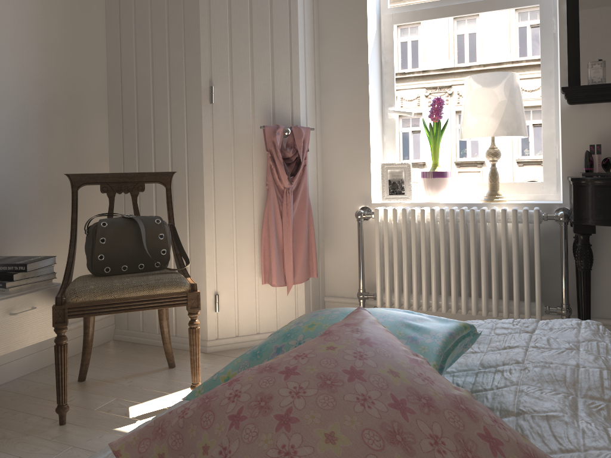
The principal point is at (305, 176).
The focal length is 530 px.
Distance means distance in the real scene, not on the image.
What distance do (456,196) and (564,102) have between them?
2.51 feet

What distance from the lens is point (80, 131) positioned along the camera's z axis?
266 centimetres

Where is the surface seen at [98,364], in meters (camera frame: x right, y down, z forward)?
(-0.97, 0.88, 2.46)

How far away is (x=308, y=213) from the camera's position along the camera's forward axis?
277 centimetres

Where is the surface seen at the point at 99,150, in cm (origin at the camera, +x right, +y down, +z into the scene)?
(-109, -13, 277)

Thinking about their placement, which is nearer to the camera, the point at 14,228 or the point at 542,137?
the point at 14,228

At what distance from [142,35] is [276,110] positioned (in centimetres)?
79

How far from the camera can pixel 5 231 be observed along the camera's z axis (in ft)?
7.49

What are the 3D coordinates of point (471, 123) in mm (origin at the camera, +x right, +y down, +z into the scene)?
(834, -262, 2642)

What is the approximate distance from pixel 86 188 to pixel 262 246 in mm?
951

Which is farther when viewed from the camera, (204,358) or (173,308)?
(173,308)

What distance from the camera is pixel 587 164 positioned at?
7.76 feet

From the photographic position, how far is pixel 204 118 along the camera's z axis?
2.59 meters

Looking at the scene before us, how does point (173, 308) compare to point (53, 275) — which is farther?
point (173, 308)

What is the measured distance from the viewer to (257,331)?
269 centimetres

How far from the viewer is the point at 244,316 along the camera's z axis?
2.66m

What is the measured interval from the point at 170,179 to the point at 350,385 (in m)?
2.05

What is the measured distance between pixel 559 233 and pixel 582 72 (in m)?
0.77

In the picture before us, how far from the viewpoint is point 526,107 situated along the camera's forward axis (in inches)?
111

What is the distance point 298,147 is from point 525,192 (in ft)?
4.07

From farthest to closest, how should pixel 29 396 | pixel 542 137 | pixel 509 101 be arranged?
pixel 542 137
pixel 509 101
pixel 29 396

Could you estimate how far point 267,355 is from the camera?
0.78 metres

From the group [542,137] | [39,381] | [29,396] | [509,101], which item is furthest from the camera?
[542,137]
